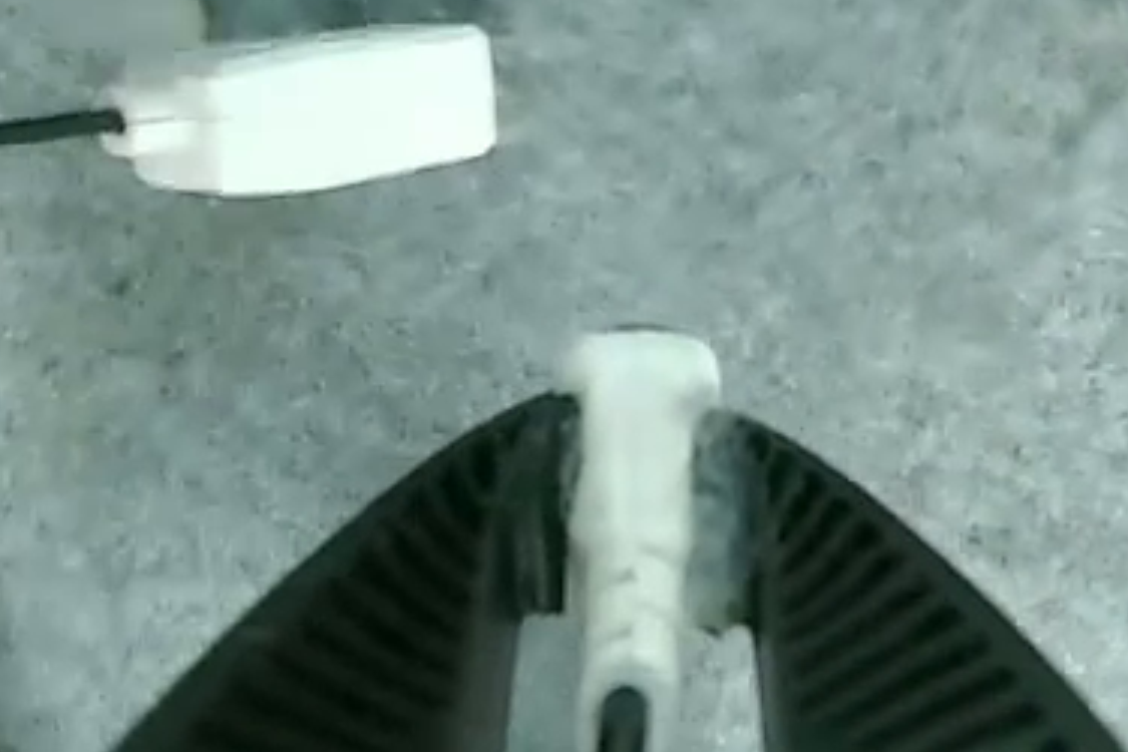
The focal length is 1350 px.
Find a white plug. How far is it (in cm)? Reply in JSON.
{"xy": [305, 115], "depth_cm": 19.7}
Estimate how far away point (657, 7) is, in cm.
22.7
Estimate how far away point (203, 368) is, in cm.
23.6
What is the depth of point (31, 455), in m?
0.238
